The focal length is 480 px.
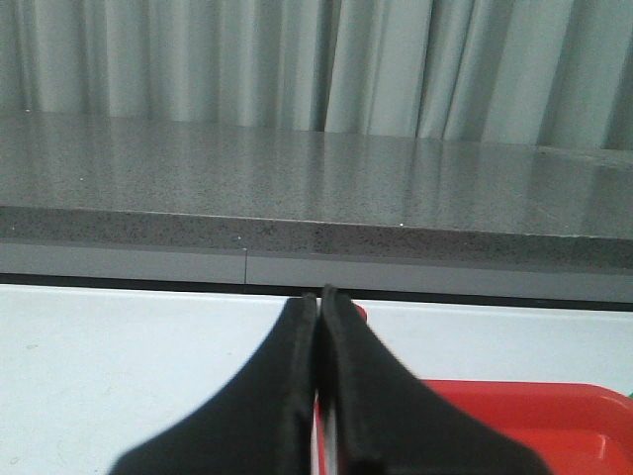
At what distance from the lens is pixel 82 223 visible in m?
0.543

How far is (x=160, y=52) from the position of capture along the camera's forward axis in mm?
1085

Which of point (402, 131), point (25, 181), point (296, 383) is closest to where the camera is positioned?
point (296, 383)

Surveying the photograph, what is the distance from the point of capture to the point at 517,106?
1.168 meters

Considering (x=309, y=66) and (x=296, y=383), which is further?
(x=309, y=66)

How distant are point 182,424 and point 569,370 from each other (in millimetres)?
509

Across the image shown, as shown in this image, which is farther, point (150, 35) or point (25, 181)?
point (150, 35)

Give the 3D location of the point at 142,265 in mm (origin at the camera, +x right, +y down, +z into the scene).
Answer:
(-204, 59, 570)

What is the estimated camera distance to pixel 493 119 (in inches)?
47.07

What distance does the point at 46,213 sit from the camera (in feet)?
1.764

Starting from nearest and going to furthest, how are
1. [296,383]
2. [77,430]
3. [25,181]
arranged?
[296,383] → [77,430] → [25,181]

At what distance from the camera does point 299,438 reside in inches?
2.69

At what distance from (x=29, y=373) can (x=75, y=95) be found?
84.9 centimetres

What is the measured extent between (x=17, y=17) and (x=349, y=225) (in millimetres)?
954

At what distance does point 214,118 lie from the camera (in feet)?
3.787

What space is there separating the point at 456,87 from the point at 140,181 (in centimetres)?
76.7

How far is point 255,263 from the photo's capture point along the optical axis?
22.60 inches

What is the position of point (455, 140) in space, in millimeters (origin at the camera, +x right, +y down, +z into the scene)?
(329, -180, 1157)

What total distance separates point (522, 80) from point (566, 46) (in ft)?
0.386

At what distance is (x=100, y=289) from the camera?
1.864 feet

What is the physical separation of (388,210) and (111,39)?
30.56 inches

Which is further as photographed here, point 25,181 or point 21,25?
point 21,25

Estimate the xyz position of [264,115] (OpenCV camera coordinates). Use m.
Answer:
(-0.125, -0.238, 1.151)
